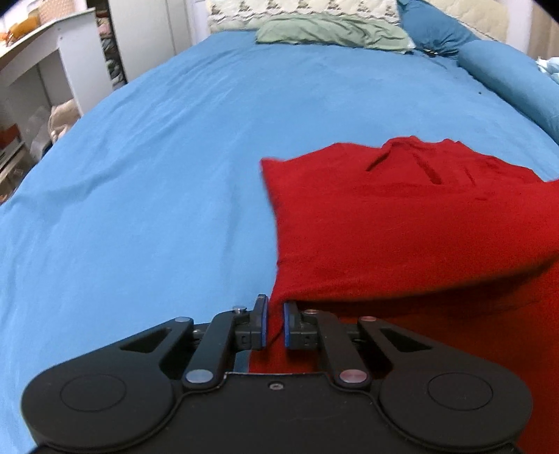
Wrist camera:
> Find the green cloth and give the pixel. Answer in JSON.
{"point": [332, 33]}
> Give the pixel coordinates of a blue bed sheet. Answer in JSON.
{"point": [157, 175]}
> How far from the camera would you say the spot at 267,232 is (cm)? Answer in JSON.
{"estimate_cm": 19.2}
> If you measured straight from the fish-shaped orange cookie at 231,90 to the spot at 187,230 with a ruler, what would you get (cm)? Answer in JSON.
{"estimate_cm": null}
